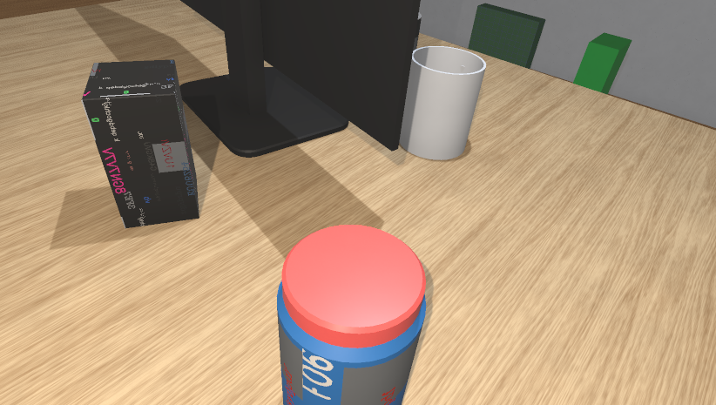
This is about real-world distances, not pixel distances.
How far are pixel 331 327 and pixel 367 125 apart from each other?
0.891 feet

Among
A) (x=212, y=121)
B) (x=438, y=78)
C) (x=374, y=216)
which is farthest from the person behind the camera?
(x=212, y=121)

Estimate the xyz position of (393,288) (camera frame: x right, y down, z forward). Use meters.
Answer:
(0.017, 0.042, 0.215)

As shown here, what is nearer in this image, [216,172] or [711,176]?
[216,172]

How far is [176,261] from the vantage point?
0.396 metres

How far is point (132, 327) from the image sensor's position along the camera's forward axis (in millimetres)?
341

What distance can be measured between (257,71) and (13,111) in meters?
0.319

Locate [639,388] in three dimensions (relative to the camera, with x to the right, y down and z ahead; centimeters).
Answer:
(21.0, 13.9, 33.1)

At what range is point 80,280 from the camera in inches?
14.67

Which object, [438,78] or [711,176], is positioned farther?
[711,176]

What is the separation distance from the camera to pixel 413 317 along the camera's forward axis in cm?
21.2

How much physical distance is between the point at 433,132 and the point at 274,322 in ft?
0.986

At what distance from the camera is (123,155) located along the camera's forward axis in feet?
1.241

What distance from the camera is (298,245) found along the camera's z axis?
234 millimetres

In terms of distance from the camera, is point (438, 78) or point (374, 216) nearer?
point (374, 216)

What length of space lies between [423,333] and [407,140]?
278mm

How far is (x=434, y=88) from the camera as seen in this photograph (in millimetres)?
504

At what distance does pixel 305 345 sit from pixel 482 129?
1.633 ft

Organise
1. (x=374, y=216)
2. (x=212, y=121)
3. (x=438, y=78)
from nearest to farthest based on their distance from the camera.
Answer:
(x=374, y=216) < (x=438, y=78) < (x=212, y=121)

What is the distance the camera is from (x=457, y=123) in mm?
531

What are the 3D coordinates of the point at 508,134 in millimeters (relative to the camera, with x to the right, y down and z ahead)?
(211, -95, 625)

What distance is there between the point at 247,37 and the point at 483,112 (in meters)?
0.356

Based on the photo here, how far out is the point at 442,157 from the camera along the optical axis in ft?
1.829
